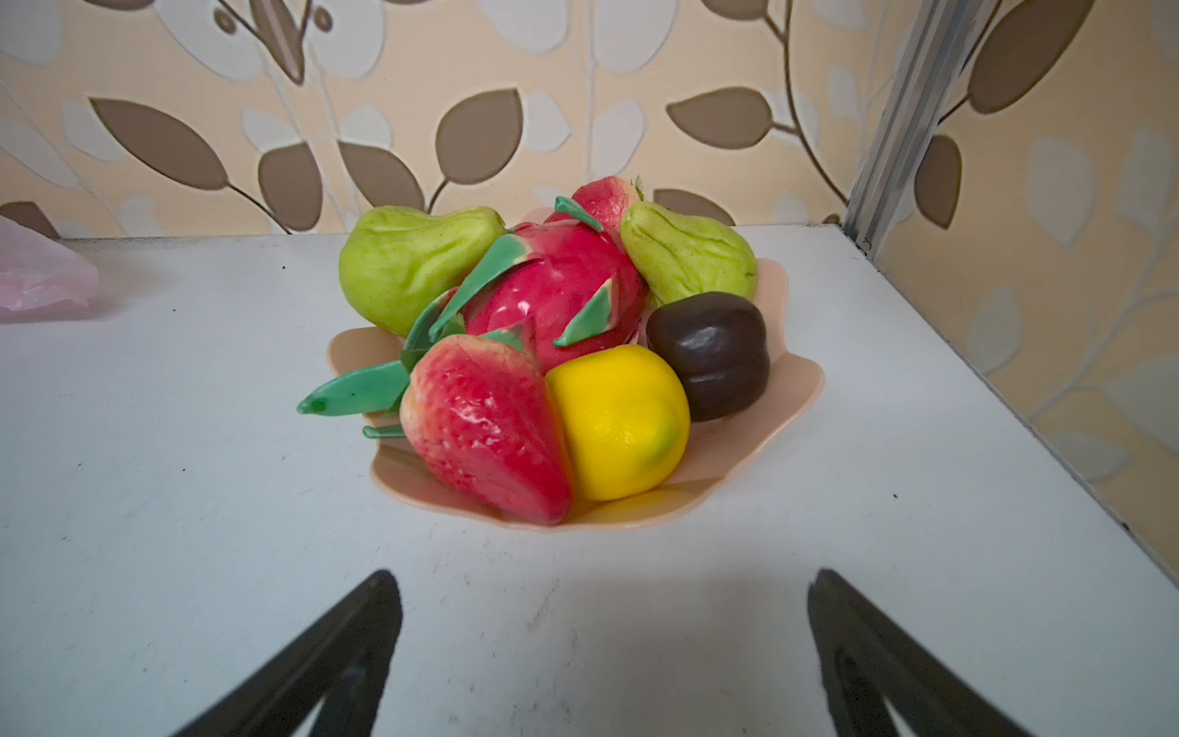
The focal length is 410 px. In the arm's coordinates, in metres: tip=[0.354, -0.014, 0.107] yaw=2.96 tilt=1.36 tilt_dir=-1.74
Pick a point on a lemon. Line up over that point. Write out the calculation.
Lemon: at (619, 395)
Spot straight below the gripper: (601, 719)
Offset right in the picture ≈ 0.008 m
Offset up in the picture ≈ 0.077 m
Picture right, in the arm's axes = (cos(yaw), sin(yaw)) = (cos(2.96), sin(2.96)) = (-0.984, 0.181)
Picture up, in the arm's axes = (-sin(yaw), cos(yaw)) = (-0.181, -0.984)
Move = offset right * picture right + offset up * picture up = 0.008 * (-0.984, 0.181) + 0.077 * (-0.181, -0.984) = (-0.022, -0.074) m
New position = tip + move = (0.354, -0.014) + (-0.022, -0.074) = (0.332, -0.088) m
Distance to move = sqrt((-0.022)^2 + (-0.074)^2) = 0.077 m
Lined up to begin with (within 0.02 m)? 0.077 >= 0.02, so no
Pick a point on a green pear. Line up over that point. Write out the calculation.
Green pear: at (407, 257)
Spot straight below the gripper: (601, 719)
Offset right in the picture ≈ -0.094 m
Offset up in the picture ≈ 0.146 m
Picture right, in the arm's axes = (cos(yaw), sin(yaw)) = (cos(2.96), sin(2.96)) = (-0.984, 0.181)
Picture up, in the arm's axes = (-sin(yaw), cos(yaw)) = (-0.181, -0.984)
Move = offset right * picture right + offset up * picture up = -0.094 * (-0.984, 0.181) + 0.146 * (-0.181, -0.984) = (0.066, -0.161) m
New position = tip + move = (0.354, -0.014) + (0.066, -0.161) = (0.420, -0.175) m
Distance to move = sqrt(0.066^2 + (-0.161)^2) = 0.174 m
Lined up to begin with (within 0.02 m)? 0.174 >= 0.02, so no
